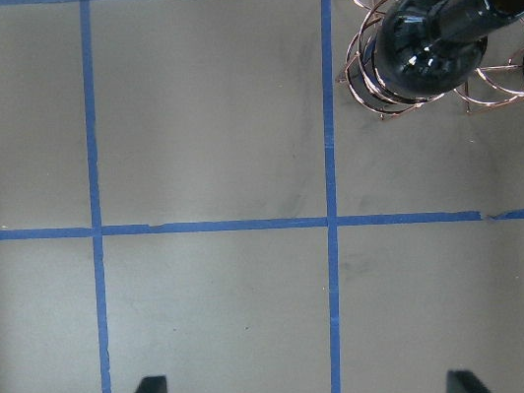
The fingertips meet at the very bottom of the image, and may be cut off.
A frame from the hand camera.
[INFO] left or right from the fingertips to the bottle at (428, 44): Right.
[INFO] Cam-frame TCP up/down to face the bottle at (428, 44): Up.
